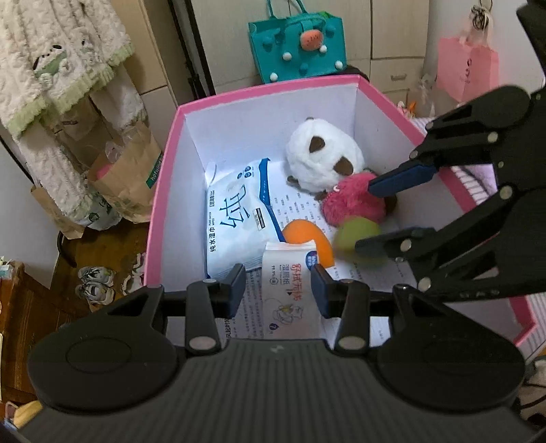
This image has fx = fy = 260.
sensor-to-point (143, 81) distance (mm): 843
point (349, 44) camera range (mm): 836
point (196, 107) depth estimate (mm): 242
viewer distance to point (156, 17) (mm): 699
